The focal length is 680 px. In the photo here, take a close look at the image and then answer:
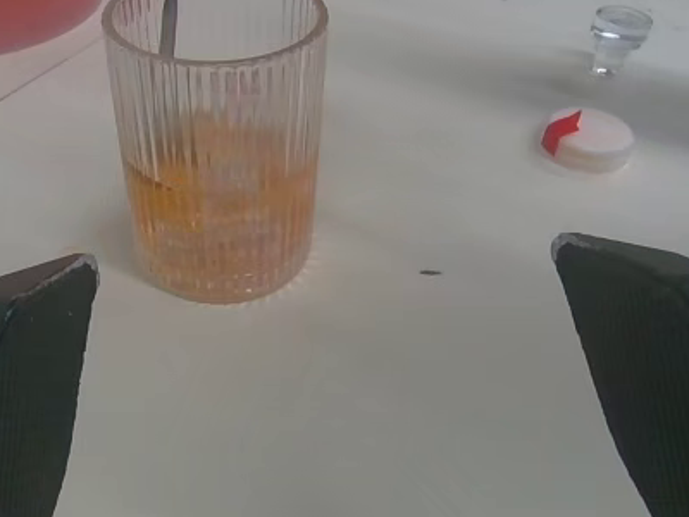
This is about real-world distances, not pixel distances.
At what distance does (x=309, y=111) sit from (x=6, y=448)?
15.2 centimetres

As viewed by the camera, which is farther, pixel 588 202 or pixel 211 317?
pixel 588 202

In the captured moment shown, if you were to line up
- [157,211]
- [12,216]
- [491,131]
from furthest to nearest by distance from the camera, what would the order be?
1. [491,131]
2. [12,216]
3. [157,211]

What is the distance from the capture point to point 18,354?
0.229 feet

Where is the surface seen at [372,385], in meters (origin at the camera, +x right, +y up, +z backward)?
(0.008, -0.039, -0.216)

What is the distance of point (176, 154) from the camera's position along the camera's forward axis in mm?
190

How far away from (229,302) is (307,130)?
0.215 feet

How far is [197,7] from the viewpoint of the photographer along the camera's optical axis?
0.710ft

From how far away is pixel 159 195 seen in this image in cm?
20.3

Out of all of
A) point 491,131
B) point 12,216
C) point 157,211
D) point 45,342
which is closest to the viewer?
point 45,342

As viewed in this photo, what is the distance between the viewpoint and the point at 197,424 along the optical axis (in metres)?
0.200

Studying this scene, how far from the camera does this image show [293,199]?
0.216 meters

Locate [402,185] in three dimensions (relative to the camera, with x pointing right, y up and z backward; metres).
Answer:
(0.024, 0.031, -0.290)

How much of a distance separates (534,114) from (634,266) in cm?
26.6

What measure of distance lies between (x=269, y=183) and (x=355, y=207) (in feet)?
0.263

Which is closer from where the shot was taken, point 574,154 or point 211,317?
point 211,317

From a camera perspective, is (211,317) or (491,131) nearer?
(211,317)

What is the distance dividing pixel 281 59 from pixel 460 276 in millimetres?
112

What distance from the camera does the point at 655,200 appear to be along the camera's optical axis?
0.291 meters

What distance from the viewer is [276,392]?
0.211 metres

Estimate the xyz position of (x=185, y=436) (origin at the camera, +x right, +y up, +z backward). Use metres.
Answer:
(-0.046, -0.051, -0.197)

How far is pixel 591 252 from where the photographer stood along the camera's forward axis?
96 mm

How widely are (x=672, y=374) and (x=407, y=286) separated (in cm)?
16.9
